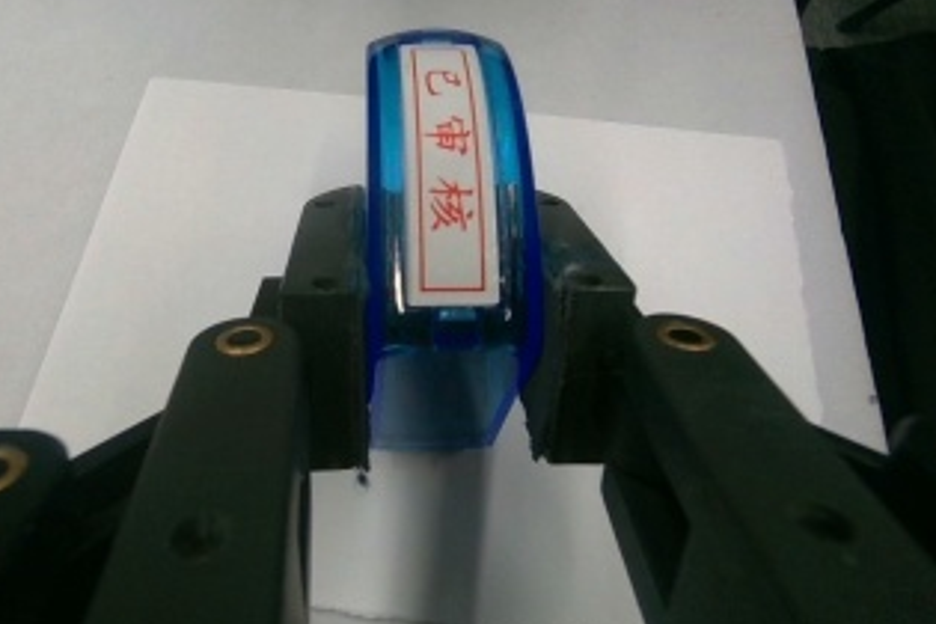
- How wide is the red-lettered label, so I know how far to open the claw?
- 1.2 centimeters
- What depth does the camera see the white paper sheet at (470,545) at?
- 10.9 centimeters
